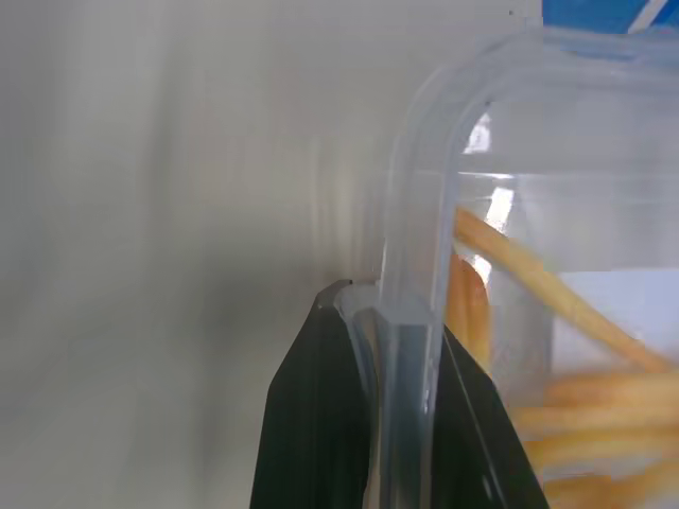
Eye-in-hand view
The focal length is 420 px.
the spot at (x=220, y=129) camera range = 4.1 in
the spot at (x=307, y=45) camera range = 4.3 in
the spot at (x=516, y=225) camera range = 4.9 in
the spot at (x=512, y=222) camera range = 4.8 in
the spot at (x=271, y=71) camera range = 4.2 in
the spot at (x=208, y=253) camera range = 4.1 in
